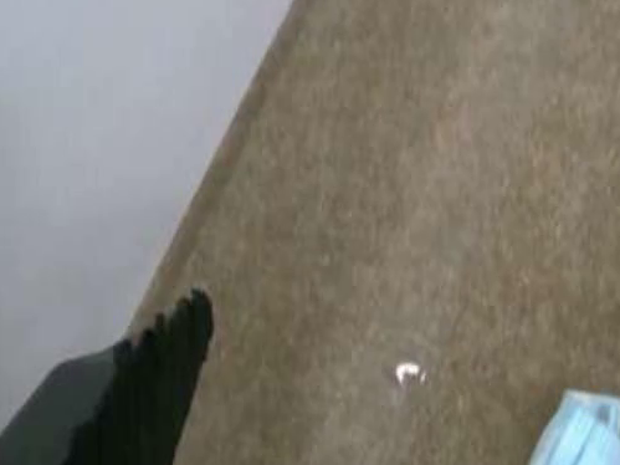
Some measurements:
**closest to cam between the point at x=141, y=437 and the point at x=174, y=47?**
It's the point at x=141, y=437.

**How far away does the point at x=384, y=164 sit from the point where this was shot?**
About 38 cm from the camera.

**camera to the point at x=375, y=62 distance pls**
It's roughly 43 cm from the lens.

**Let me know the depth of the point at x=378, y=71.**
Looks like 42 cm.

**Which is closer: the point at x=358, y=46, the point at x=82, y=387?**
The point at x=82, y=387 is the nearer one.

**Between the point at x=378, y=71 and the point at x=141, y=437, how far is it?**
My estimate is 35 cm.

**How far do you reckon the point at x=375, y=62 is from the point at x=174, y=47?**
About 13 cm.

